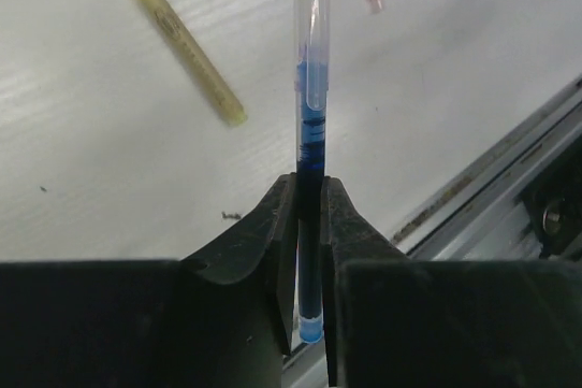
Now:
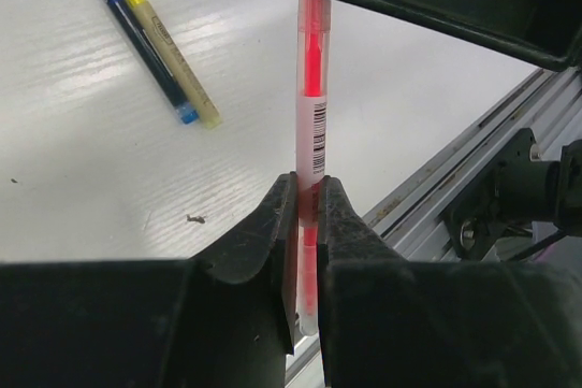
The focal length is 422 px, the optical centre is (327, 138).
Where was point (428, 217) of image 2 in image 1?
[506, 197]
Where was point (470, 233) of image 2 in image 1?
[556, 216]
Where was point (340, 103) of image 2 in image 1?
[397, 75]
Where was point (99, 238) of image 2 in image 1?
[134, 239]
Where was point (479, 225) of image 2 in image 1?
[568, 206]
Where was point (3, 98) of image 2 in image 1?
[26, 107]
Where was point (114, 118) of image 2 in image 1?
[139, 117]
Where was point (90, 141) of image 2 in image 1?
[116, 143]
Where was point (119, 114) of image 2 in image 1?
[144, 112]
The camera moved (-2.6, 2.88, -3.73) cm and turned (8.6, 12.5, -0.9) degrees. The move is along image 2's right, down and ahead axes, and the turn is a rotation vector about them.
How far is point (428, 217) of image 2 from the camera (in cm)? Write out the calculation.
Same point in image 1: (506, 197)
Lens distortion: small
Corrected for the turn = (506, 197) rotated by (-8.6, -12.5, 0.9) degrees = (407, 260)
Disparity in y = 260 - 217 = 43 px
Pixels from centre = 260 - 138 = 122 px
Depth = (focal length × move down - pixels from centre × move ahead) / disparity = (422 × 2.88 - 122 × (-3.73)) / 43 = (1215.36 - (-455.06)) / 43 = 1670.42 / 43 = 38.8 cm
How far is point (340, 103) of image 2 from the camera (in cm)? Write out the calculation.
Same point in image 1: (397, 75)
Lens distortion: small
Corrected for the turn = (397, 75) rotated by (-8.6, -12.5, 0.9) degrees = (304, 140)
Disparity in y = 140 - 103 = 37 px
Pixels from centre = 140 - 138 = 2 px
Depth = (focal length × move down - pixels from centre × move ahead) / disparity = (422 × 2.88 - 2 × (-3.73)) / 37 = (1215.36 - (-7.46)) / 37 = 1222.82 / 37 = 33.0 cm
